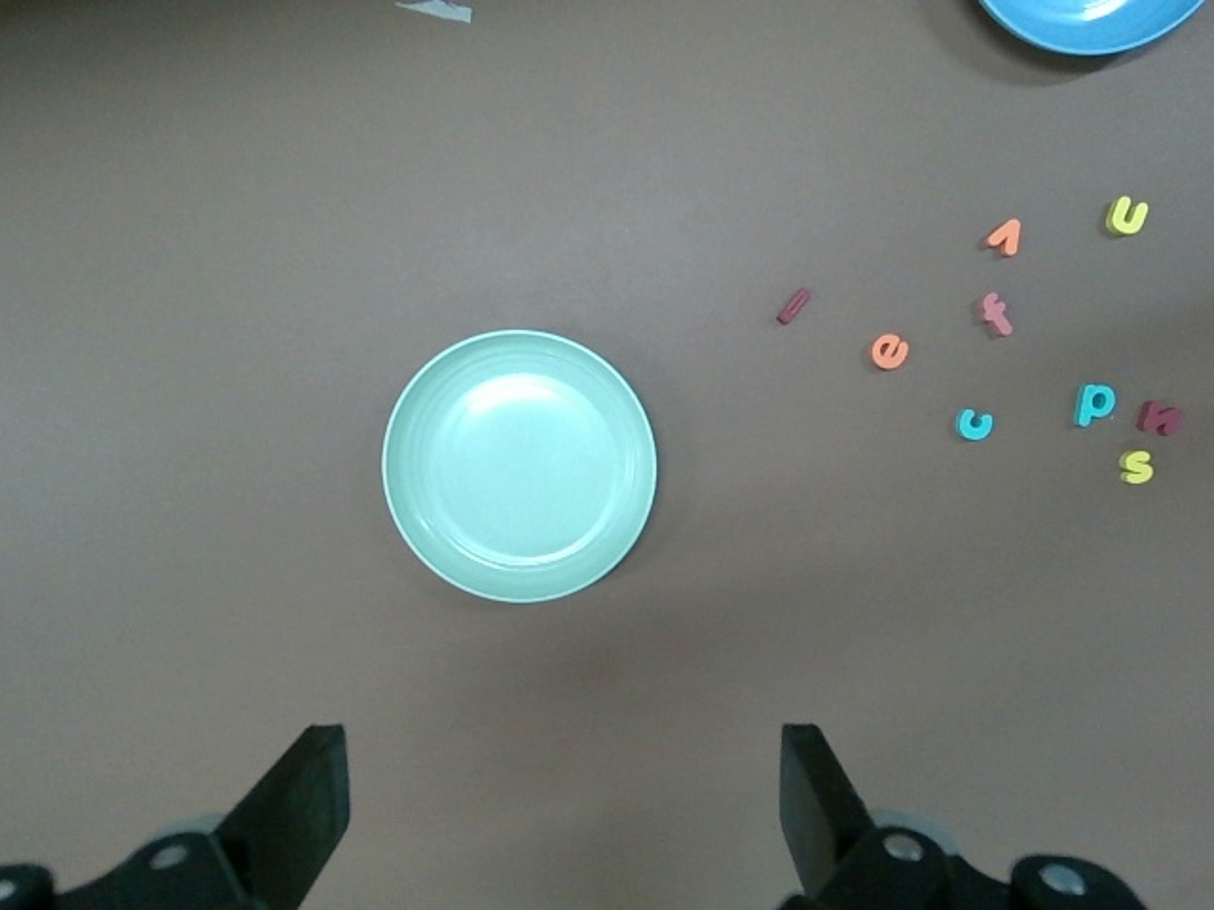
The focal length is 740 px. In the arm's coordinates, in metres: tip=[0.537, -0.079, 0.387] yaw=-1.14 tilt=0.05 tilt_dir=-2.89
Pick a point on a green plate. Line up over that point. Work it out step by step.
Green plate: at (520, 455)
Going straight down, the gripper lands at: (604, 474)
Offset right in the picture ≈ -0.061 m
Offset up in the picture ≈ 0.015 m
Picture right, in the arm's axes = (cos(yaw), sin(yaw)) = (cos(-1.14), sin(-1.14)) = (0.418, -0.909)
Picture up, in the arm's axes = (-sin(yaw), cos(yaw)) = (0.909, 0.418)
Move = offset right × picture right + offset up × picture up = -0.061 × (0.418, -0.909) + 0.015 × (0.909, 0.418) = (-0.012, 0.062) m
Target = tip + move = (0.537, -0.079) + (-0.012, 0.062) = (0.525, -0.017) m
Distance to move = √((-0.012)² + 0.062²) = 0.063 m
Already lined up (within 0.02 m)? 0.063 ≥ 0.02, so no
